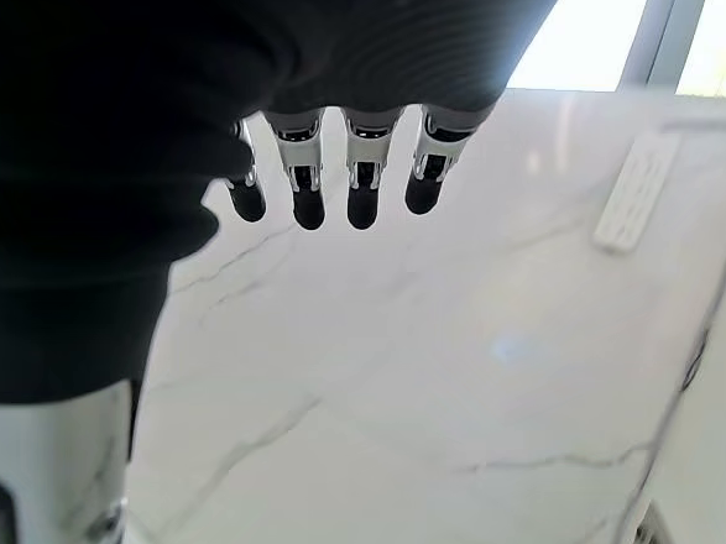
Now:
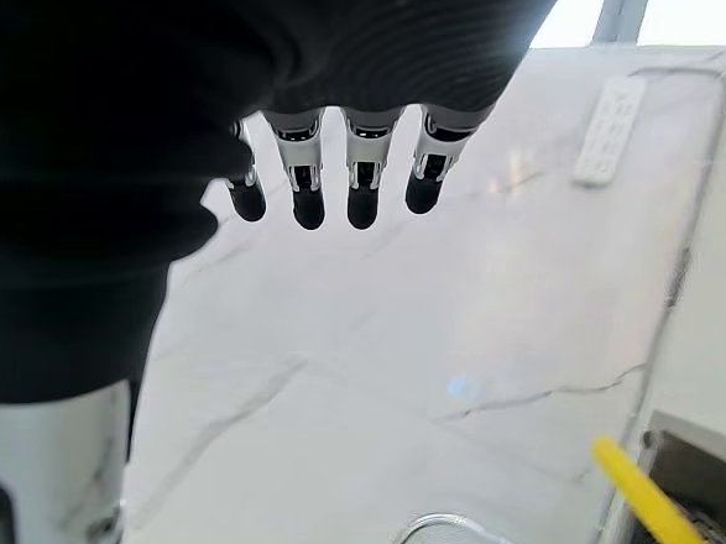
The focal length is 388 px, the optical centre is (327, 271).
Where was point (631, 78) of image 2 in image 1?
[663, 135]
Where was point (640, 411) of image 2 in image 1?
[642, 490]
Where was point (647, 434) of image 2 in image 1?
[640, 528]
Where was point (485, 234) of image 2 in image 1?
[496, 294]
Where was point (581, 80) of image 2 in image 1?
[608, 130]
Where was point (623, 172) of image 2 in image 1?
[647, 239]
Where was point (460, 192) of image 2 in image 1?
[473, 247]
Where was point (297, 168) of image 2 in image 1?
on the gripper
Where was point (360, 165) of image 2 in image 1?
on the gripper
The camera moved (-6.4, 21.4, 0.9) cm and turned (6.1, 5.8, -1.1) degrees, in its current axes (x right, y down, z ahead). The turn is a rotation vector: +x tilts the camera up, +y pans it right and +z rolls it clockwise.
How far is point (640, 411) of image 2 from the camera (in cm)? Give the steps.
Match in image 1: (642, 490)
Lens distortion: small
With the camera's turn undone = (642, 490) rotated by (-6.1, -5.8, 1.1) degrees = (595, 535)
Shift in y = 535 - 411 = 124 px
Pixels from centre = 535 - 271 = 264 px
Depth = (focal length * move down - pixels from centre * move ahead) / shift = (388 * 21.4 - 264 * 0.9) / 124 = (8303.2 - 237.6) / 124 = 8065.6 / 124 = 65.0 cm
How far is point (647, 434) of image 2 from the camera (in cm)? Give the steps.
Match in image 1: (640, 528)
Lens distortion: small
With the camera's turn undone = (640, 528) rotated by (-6.1, -5.8, 1.1) degrees = (596, 575)
Shift in y = 575 - 434 = 141 px
Pixels from centre = 575 - 271 = 304 px
Depth = (focal length * move down - pixels from centre * move ahead) / shift = (388 * 21.4 - 304 * 0.9) / 141 = (8303.2 - 273.6) / 141 = 8029.6 / 141 = 56.9 cm
